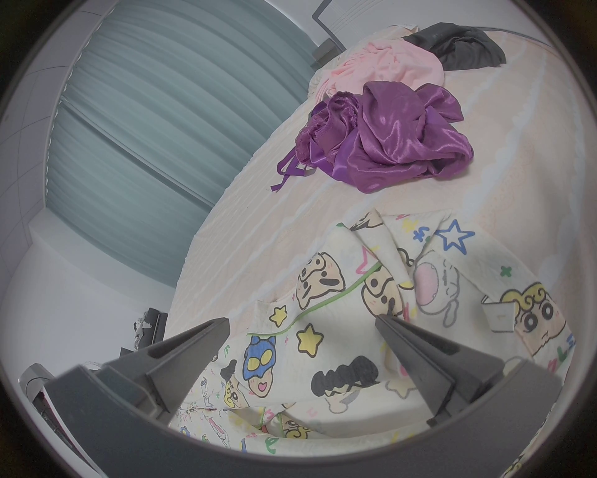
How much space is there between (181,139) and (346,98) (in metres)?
1.512

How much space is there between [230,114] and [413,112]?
1.439 metres

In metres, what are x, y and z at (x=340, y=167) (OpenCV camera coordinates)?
(0.047, -0.080, 0.167)

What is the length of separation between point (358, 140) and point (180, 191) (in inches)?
66.52

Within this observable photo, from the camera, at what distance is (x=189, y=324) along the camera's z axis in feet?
1.186

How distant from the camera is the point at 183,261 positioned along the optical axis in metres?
1.767

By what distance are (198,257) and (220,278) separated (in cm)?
44.2

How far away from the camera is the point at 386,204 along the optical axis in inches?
5.39

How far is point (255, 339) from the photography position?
0.482 ft

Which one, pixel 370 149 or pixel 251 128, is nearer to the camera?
pixel 370 149

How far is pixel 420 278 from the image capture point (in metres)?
0.090

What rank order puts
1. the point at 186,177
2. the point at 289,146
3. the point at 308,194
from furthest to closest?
the point at 186,177 > the point at 289,146 > the point at 308,194

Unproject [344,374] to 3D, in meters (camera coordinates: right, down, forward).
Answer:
(0.029, 0.085, 0.081)

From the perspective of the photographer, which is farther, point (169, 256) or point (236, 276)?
point (169, 256)

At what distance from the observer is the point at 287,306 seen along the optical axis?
0.155 m

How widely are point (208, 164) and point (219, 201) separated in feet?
1.606

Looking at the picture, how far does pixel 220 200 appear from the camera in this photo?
1020mm

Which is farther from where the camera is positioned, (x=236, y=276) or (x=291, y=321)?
(x=236, y=276)

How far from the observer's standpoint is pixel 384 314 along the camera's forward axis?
0.086 meters

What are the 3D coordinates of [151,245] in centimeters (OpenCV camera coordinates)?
(-175.4, 6.9, 151.4)

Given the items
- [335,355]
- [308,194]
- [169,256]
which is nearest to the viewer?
[335,355]

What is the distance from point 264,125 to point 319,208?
134.5 centimetres

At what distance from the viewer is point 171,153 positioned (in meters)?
1.081
